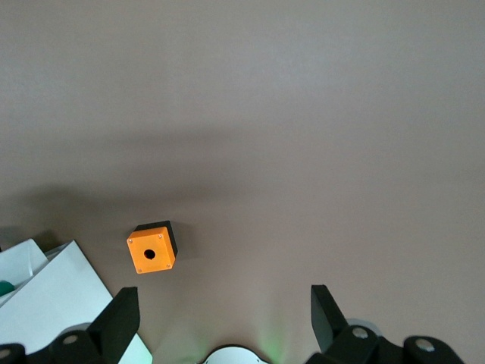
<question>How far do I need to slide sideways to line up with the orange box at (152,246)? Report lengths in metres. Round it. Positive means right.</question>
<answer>-0.16</answer>
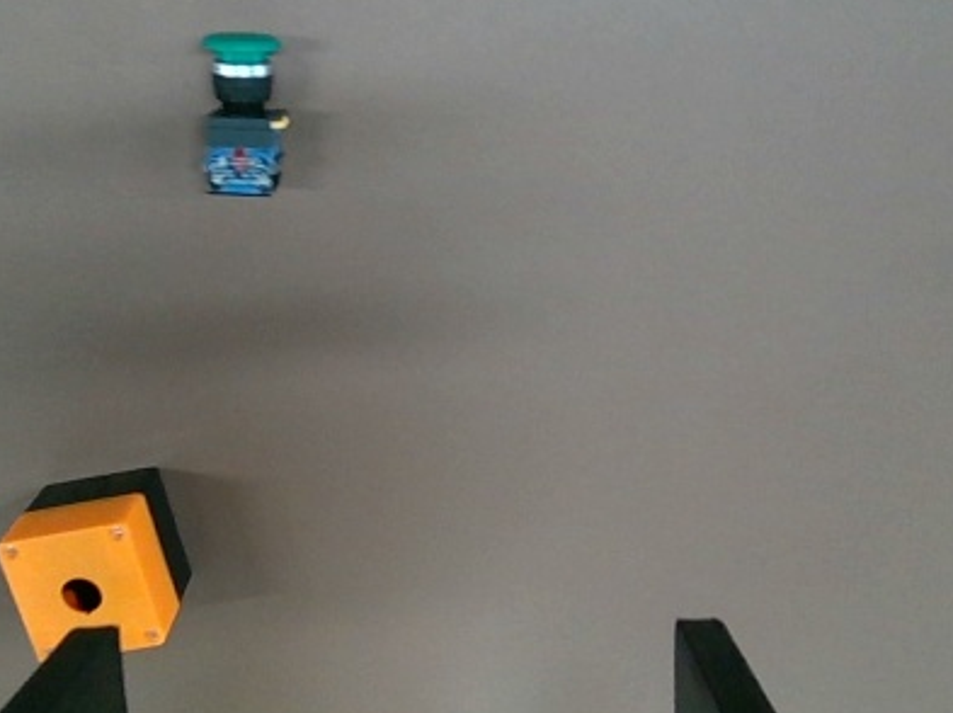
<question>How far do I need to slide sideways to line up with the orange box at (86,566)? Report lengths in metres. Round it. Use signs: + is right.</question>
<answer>-0.18</answer>
